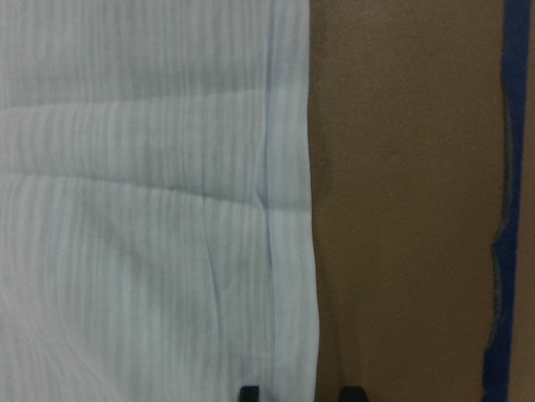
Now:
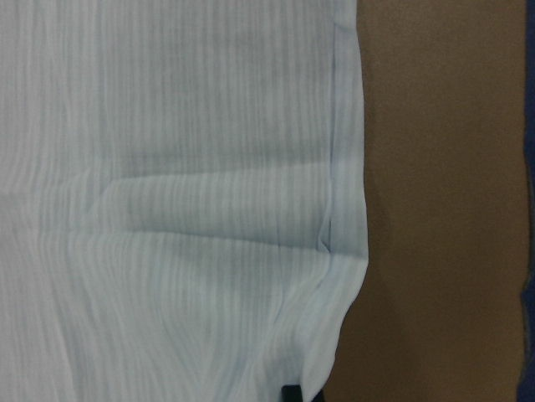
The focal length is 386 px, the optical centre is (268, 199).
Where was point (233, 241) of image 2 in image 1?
[149, 189]
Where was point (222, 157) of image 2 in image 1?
[136, 81]
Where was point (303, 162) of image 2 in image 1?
[234, 90]
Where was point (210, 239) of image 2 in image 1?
[120, 184]
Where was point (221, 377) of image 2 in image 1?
[132, 350]
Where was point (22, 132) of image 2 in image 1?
out of view
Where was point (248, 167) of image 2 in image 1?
[168, 94]
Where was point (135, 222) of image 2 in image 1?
[28, 162]
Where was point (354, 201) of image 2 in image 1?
[296, 136]
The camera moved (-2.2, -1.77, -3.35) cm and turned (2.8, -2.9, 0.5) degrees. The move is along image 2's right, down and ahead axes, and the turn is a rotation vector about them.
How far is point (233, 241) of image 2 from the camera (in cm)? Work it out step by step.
Match in image 1: (149, 189)
Lens distortion: small
With the camera's turn undone = (149, 189) rotated by (-2.8, 2.9, -0.5) degrees = (170, 209)
Shift in x = 170 - 233 = -63 px
Pixels from centre = 170 - 268 = -98 px
Depth = (focal length * move right - pixels from centre * move ahead) / shift = (386 * (-2.2) - (-98) * (-3.35)) / (-63) = (-849.2 - 328.3) / (-63) = -1177.5 / (-63) = 18.7 cm
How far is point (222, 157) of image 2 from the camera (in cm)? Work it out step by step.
Match in image 1: (136, 81)
Lens distortion: small
With the camera's turn undone = (136, 81) rotated by (-2.8, 2.9, -0.5) degrees = (158, 104)
Shift in x = 158 - 222 = -64 px
Pixels from centre = 158 - 268 = -110 px
Depth = (focal length * move right - pixels from centre * move ahead) / shift = (386 * (-2.2) - (-110) * (-3.35)) / (-64) = (-849.2 - 368.5) / (-64) = -1217.7 / (-64) = 19.0 cm
